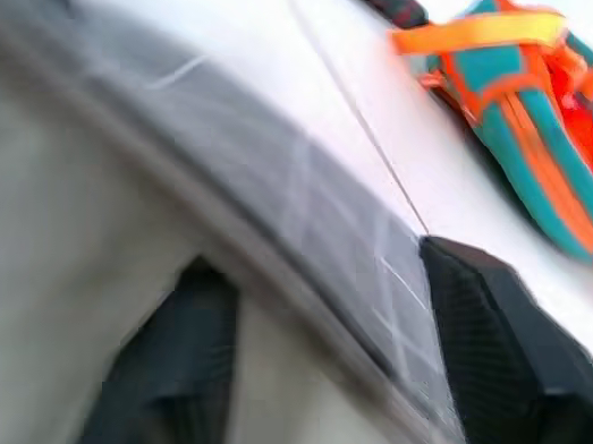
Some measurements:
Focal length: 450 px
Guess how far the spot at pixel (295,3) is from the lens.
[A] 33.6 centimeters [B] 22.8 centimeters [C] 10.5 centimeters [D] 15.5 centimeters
[A]
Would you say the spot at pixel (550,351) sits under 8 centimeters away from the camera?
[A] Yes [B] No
[A]
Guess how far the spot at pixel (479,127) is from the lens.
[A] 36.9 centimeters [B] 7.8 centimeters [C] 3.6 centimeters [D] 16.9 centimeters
[A]
